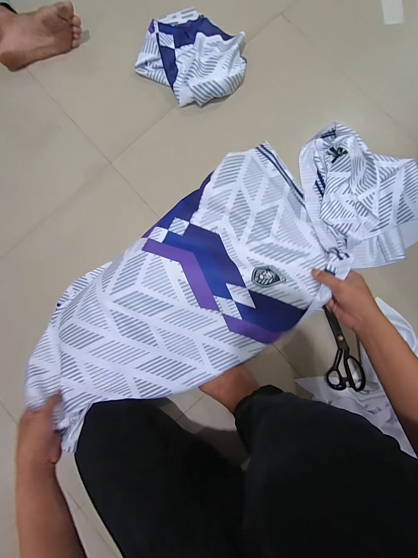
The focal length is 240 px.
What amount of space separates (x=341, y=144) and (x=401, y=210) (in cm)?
21.4

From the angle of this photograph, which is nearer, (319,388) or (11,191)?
(319,388)

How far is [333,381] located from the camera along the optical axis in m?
0.548

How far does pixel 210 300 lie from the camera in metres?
0.513

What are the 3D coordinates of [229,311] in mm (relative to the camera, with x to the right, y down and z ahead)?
(45, 70, 518)

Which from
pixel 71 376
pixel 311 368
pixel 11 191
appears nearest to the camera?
pixel 71 376

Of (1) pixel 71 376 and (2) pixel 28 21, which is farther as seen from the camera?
(2) pixel 28 21

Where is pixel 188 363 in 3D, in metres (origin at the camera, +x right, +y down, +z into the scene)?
(-0.046, 0.187, 0.526)

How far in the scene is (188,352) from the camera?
528mm

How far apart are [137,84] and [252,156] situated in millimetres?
411

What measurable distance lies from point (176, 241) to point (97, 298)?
8.41 inches

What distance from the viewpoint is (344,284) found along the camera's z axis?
17.43 inches

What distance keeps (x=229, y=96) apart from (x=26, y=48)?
20.76 inches

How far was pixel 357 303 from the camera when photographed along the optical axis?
424 millimetres

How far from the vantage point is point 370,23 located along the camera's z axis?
60.6 centimetres

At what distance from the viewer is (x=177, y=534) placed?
1.351ft

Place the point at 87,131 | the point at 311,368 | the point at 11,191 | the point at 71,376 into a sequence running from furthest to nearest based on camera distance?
the point at 11,191
the point at 87,131
the point at 311,368
the point at 71,376

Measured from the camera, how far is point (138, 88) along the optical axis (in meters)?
0.680

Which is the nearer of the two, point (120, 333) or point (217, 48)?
point (120, 333)

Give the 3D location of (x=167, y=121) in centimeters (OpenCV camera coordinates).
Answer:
(-10.7, -40.6, 61.3)

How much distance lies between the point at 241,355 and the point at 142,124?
720 millimetres

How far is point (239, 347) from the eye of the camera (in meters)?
0.531

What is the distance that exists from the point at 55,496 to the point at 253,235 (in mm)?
589
